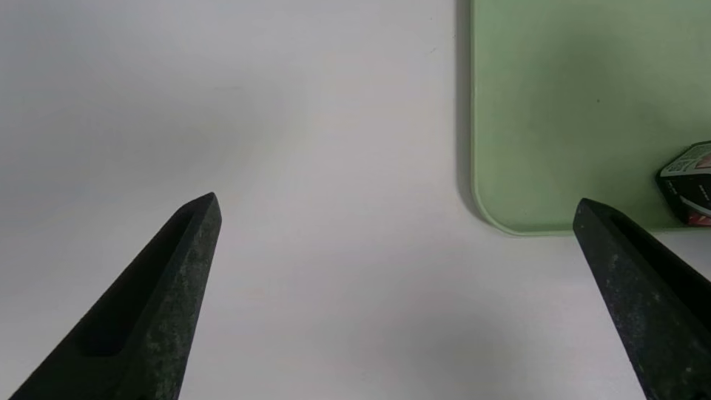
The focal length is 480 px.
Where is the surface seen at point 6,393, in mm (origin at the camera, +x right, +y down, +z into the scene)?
(-218, 121, 289)

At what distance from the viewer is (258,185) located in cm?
30.0

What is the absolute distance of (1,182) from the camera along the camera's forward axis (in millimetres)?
289

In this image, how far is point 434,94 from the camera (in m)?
0.31

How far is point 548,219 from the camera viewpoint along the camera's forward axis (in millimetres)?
311

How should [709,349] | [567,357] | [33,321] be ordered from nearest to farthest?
[709,349], [33,321], [567,357]

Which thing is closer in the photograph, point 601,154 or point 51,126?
point 51,126

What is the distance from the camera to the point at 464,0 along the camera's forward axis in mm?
309

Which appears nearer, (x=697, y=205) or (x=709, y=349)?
(x=709, y=349)

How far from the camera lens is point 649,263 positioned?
96mm

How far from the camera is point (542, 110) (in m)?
0.31

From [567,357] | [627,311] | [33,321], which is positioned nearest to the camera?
[627,311]

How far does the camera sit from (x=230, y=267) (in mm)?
299

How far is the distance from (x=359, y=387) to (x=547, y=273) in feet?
0.47

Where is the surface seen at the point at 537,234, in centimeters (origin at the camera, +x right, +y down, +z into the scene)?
(11.6, 2.2, 30.3)

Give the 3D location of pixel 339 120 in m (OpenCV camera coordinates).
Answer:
(-0.010, -0.050, 0.304)

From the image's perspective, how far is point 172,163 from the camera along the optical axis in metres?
0.30

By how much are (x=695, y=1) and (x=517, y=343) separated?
0.834 feet

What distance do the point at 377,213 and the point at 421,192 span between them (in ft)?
0.10

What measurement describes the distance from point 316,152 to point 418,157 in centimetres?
6.5

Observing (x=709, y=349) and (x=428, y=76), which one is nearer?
(x=709, y=349)

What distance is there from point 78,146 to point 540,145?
0.29 meters

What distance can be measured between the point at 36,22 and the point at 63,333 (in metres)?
0.19
